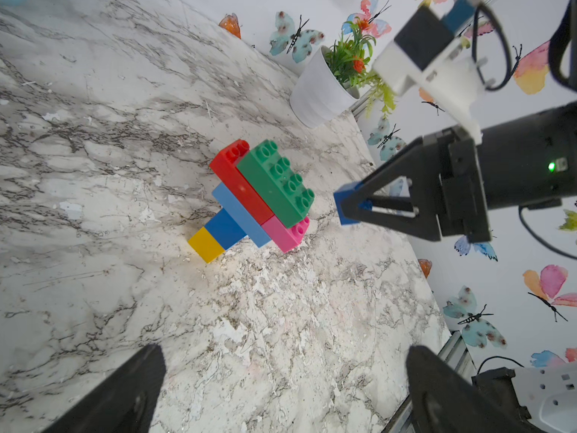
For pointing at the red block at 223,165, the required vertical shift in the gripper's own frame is up.
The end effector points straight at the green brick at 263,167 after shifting 0.6 in left and 1.2 in up.
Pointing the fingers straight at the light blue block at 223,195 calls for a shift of 2.0 in left and 0.1 in up.
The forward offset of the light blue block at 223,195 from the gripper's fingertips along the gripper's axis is 5.3 in.
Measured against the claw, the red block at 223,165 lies left.
